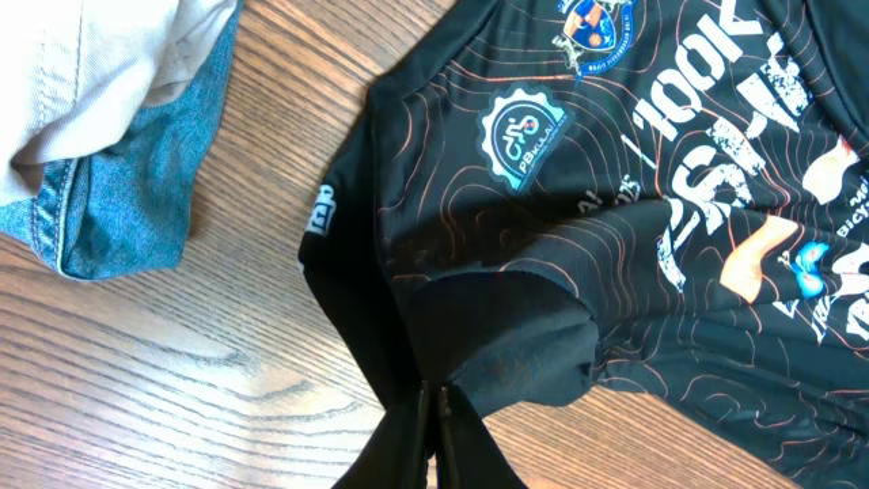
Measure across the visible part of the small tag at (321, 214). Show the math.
True span ≈ 2.4 cm
Edges: (316, 233), (331, 187)
Span in the image = √((331 − 316)² + (233 − 187)²) = 48 px
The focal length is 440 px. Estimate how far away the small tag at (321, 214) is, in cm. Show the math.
Depth = focal length × true span ÷ span in the image = 440 × 2.4 ÷ 48 = 22.0 cm
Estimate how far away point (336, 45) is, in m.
0.21
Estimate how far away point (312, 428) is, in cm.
24.4
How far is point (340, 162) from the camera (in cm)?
21.6
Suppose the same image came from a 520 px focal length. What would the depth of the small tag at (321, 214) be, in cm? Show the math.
Depth = focal length × true span ÷ span in the image = 520 × 2.4 ÷ 48 = 26.0 cm
